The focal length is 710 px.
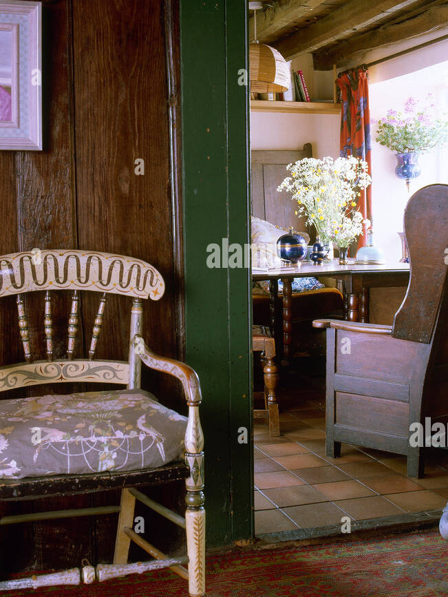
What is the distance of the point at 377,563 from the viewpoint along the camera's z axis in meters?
2.48

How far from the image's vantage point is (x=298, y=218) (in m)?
7.46

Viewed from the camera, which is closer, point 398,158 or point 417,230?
point 417,230

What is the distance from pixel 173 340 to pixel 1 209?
0.74 m

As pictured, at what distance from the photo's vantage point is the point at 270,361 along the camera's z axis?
398cm

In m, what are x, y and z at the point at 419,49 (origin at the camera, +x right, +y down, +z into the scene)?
(1.80, -2.29, 6.47)

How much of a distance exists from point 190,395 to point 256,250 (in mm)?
3306

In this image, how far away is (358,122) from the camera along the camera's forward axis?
280 inches

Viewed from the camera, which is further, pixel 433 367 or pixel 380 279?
pixel 380 279

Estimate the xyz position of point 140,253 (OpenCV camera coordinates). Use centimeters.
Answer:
(-30, -16, 252)

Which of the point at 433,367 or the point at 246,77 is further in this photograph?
the point at 433,367

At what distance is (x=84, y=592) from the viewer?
2.31 metres

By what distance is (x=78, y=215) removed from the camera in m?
2.45

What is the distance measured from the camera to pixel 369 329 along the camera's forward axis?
11.2 feet

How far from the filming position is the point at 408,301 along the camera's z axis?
3.31m

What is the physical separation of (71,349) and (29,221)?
46 cm

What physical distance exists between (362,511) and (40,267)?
1.67 m

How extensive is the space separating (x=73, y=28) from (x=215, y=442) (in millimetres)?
1513

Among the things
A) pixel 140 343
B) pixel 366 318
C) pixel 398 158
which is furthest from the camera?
pixel 398 158

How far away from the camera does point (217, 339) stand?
2.55 meters

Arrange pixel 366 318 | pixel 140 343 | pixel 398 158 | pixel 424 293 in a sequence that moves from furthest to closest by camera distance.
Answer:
pixel 398 158 → pixel 366 318 → pixel 424 293 → pixel 140 343

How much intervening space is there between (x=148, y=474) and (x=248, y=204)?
109 centimetres

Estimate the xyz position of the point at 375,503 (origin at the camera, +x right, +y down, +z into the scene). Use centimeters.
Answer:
(65, 88, 306)
